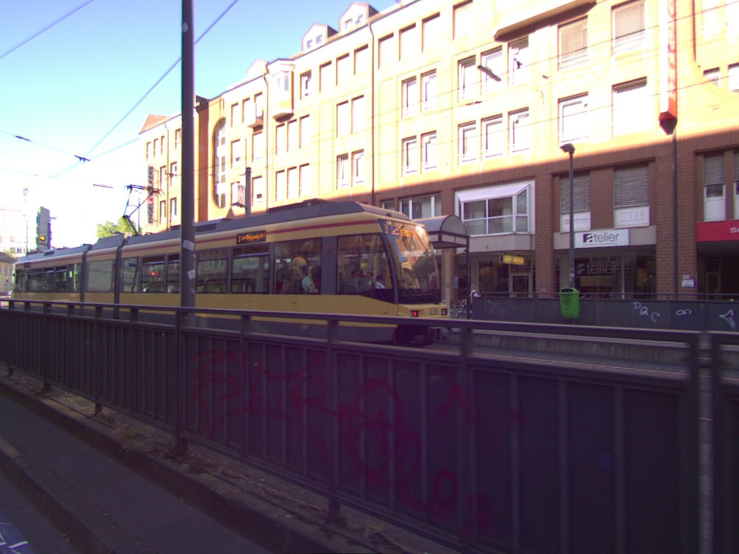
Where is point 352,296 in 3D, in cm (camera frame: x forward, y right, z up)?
(974, -37, -40)

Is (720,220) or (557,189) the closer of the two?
(720,220)

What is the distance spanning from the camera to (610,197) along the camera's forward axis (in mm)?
19782

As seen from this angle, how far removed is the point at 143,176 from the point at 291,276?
3900 cm

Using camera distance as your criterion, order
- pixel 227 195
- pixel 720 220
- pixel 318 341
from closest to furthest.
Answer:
pixel 318 341 < pixel 720 220 < pixel 227 195

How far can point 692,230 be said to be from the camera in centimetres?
1784

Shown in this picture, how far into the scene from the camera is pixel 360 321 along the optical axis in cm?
963

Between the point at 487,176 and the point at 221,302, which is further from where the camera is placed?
the point at 487,176

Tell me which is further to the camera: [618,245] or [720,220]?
[618,245]

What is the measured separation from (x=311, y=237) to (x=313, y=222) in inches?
13.0

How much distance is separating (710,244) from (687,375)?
1471cm

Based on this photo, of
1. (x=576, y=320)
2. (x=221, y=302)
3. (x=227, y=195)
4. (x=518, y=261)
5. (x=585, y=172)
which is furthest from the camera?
(x=227, y=195)

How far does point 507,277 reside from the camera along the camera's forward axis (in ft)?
95.4

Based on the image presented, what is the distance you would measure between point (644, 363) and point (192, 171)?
343 inches

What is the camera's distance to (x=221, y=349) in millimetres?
10785

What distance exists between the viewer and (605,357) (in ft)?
30.3

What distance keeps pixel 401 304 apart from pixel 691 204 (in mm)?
14621

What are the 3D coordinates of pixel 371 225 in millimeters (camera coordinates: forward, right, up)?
(9630, 21, 1055)

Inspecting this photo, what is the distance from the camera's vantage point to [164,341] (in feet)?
40.1

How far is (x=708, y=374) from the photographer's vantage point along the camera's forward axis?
25.4 feet

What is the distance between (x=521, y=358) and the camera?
935cm

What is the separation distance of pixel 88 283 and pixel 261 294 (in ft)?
38.0

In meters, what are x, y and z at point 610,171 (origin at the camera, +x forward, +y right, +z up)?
(19.81, 10.05, 4.31)
